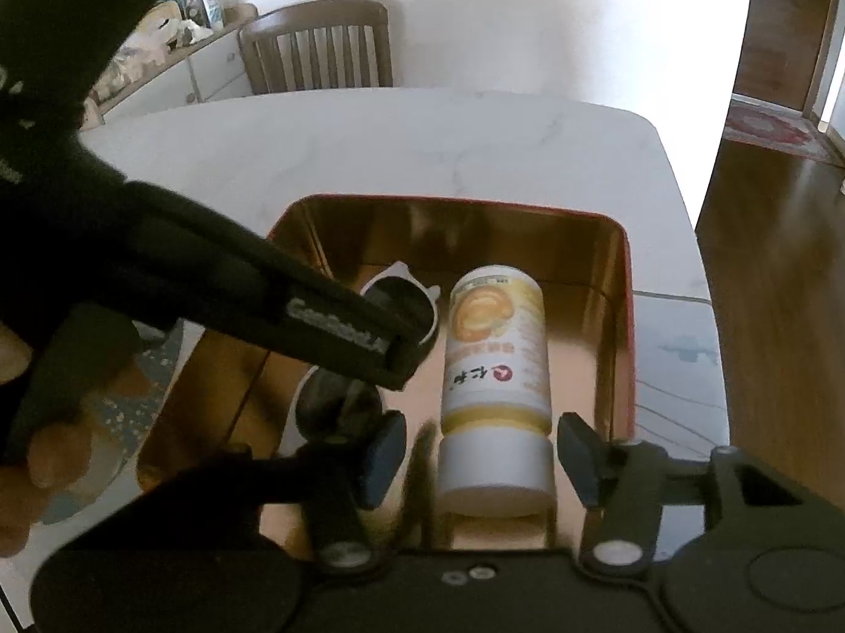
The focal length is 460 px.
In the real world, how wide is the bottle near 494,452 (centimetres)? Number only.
4.1

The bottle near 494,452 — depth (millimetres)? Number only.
153

